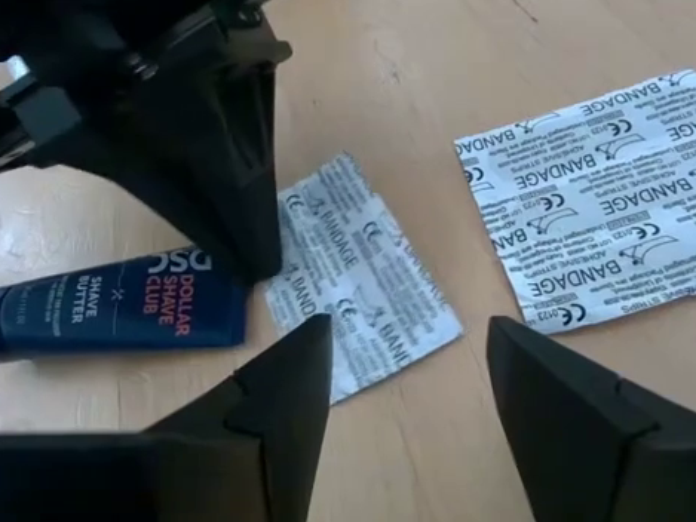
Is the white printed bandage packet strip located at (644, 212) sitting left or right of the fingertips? Right.
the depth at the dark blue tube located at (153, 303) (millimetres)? Around 172 mm.
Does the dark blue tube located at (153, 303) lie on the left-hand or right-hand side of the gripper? Left.
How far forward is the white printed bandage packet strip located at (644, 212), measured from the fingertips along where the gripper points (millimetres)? Around 53 mm.
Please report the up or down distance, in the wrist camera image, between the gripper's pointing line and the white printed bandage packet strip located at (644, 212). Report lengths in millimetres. Up: 15 mm.
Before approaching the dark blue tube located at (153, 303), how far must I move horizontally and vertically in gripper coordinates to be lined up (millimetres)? Left: 88 mm / down: 21 mm.
